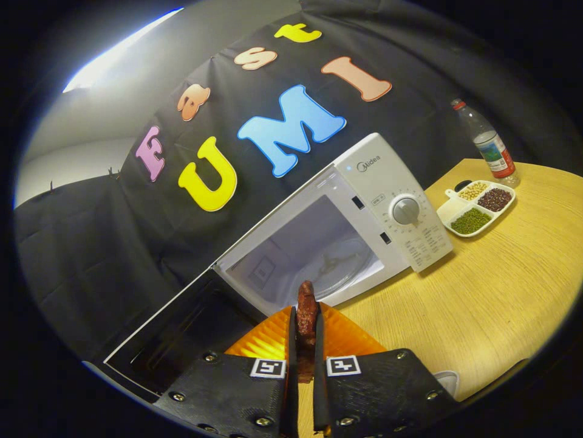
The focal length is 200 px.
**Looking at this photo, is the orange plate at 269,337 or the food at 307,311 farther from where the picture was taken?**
the food

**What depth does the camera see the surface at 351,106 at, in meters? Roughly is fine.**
about 0.60 m

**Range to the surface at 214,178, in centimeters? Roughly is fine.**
about 82 cm

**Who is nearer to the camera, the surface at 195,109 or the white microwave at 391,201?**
the white microwave at 391,201

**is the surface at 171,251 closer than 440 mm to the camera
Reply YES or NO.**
NO

